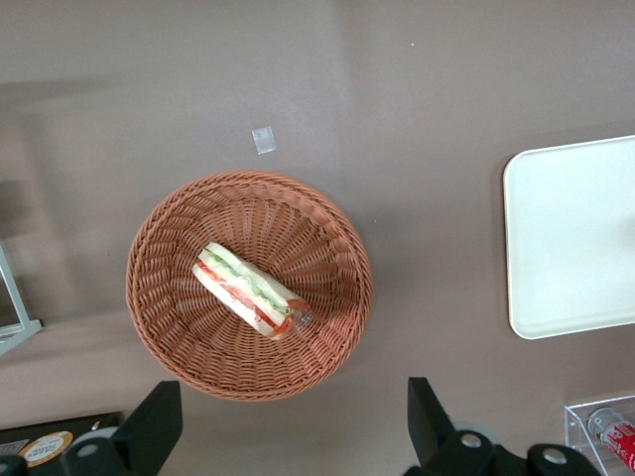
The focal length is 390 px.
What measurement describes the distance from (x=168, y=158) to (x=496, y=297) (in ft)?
1.575

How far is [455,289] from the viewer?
535 mm

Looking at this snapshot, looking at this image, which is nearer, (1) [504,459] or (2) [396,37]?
(1) [504,459]

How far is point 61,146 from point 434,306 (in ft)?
1.738

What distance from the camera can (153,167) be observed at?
486mm

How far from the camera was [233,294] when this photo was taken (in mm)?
433

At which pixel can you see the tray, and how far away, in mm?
(556, 248), 526 mm

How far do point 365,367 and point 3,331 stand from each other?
1.632 ft

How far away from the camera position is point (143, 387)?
545 millimetres

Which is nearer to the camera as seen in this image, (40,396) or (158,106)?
(158,106)

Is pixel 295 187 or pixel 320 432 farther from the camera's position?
pixel 320 432

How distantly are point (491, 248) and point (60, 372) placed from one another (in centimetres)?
62.4

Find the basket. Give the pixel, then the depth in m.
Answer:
(170,317), 0.502 m

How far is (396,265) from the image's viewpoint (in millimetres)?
525

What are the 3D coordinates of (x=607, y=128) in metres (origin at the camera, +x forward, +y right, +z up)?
(0.499, 0.374, 0.151)

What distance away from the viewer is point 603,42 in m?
0.478

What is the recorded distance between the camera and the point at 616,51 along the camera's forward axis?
48.1 centimetres

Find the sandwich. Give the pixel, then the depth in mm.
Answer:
[252, 291], 422 mm

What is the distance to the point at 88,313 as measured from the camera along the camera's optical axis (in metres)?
0.521

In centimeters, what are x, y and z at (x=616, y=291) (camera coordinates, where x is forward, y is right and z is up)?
(54.3, 42.1, -6.7)
